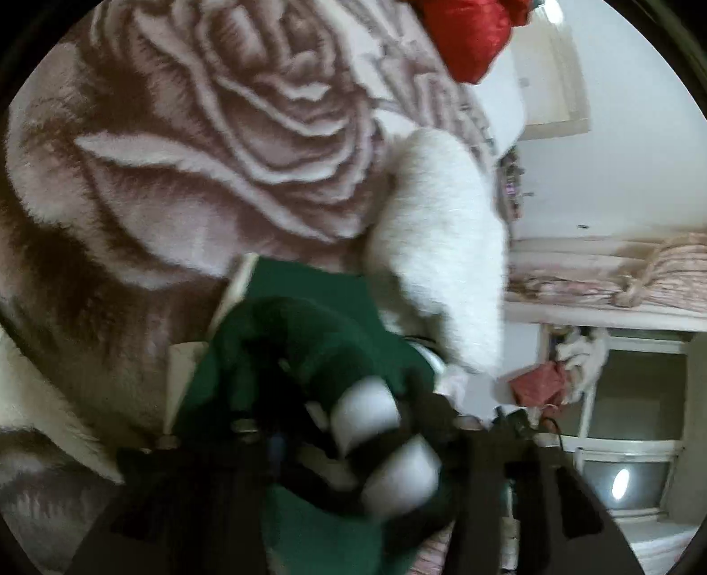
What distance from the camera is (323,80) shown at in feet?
0.74

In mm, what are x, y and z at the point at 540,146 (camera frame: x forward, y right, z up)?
(1055, 970, 744)

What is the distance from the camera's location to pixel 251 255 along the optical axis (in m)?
0.17

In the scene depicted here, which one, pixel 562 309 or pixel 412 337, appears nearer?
pixel 412 337

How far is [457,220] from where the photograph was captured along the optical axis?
0.809ft

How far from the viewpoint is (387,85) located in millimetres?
330

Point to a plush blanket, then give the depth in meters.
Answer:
[209, 144], 0.144 meters

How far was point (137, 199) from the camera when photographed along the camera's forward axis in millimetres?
111

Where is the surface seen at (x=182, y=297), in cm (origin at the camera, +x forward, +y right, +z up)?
(13.9, -9.9, -0.5)

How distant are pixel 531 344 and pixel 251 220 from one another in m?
1.46

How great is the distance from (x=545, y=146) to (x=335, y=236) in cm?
145.8

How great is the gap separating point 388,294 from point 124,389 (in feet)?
0.70

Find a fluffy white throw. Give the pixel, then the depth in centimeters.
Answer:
[442,247], 23.3 centimeters

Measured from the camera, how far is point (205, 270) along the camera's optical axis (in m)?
0.15

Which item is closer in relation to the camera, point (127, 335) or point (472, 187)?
point (127, 335)

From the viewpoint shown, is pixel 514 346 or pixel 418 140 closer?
pixel 418 140

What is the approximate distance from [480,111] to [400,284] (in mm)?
890

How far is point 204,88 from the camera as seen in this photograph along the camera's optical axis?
0.428 feet

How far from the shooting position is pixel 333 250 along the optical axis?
245mm
